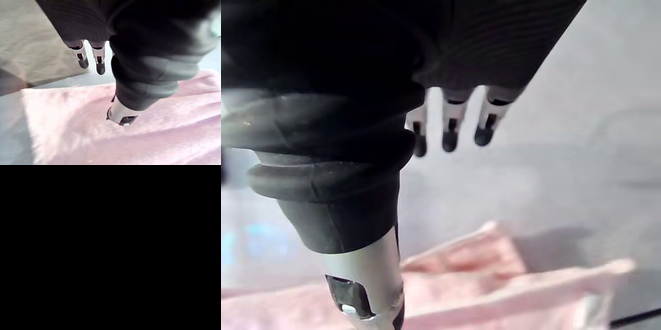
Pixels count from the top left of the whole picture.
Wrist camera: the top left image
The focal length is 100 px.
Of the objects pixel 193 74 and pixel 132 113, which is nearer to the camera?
pixel 193 74

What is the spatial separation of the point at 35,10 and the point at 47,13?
3.65 inches

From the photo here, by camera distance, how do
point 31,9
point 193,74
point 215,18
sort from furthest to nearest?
point 31,9, point 193,74, point 215,18

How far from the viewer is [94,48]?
14.3 centimetres

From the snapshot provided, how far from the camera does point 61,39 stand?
18.4 cm

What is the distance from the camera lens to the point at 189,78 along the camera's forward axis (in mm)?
65

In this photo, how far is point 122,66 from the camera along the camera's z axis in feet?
0.21

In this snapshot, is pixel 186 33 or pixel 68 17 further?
pixel 68 17

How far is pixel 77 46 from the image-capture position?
0.13 meters

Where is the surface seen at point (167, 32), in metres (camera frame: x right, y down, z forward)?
(0.023, -0.023, 0.044)

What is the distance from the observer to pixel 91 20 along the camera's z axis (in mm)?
69

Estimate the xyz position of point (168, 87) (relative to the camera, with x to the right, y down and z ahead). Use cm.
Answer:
(3.6, 0.1, 6.9)

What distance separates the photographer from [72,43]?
4.37 inches

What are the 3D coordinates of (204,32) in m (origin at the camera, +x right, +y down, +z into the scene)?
(0.038, -0.022, 0.043)

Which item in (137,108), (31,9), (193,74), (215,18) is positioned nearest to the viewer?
(215,18)

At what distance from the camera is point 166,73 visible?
0.188 feet

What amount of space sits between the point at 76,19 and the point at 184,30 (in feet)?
0.22

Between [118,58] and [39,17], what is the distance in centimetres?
15.4

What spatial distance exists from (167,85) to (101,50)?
106 mm

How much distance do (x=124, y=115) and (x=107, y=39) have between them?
7.1 centimetres

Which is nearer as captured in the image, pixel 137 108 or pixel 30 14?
pixel 137 108

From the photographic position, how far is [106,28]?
0.219 ft
